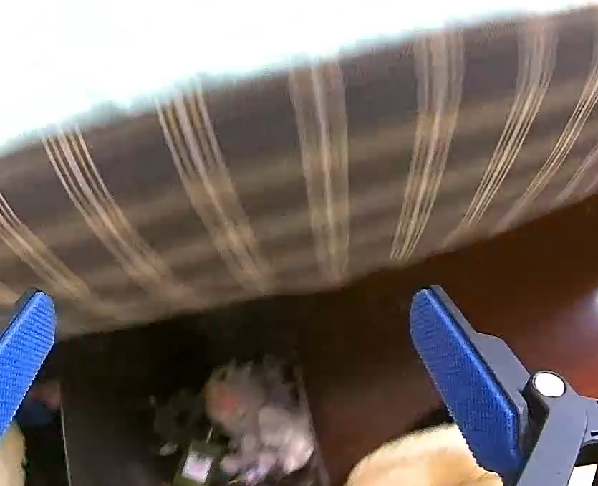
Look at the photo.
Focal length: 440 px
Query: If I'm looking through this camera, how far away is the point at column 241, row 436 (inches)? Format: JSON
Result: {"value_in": 17.0}
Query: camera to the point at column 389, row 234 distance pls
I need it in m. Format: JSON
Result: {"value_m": 0.206}
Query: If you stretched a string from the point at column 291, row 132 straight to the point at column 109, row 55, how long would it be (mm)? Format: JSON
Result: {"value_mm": 59}
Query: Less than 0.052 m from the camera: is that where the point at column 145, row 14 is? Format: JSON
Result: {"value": false}
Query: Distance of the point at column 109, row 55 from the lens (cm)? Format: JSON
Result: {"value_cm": 10.8}
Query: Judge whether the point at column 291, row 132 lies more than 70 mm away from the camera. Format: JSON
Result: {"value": true}
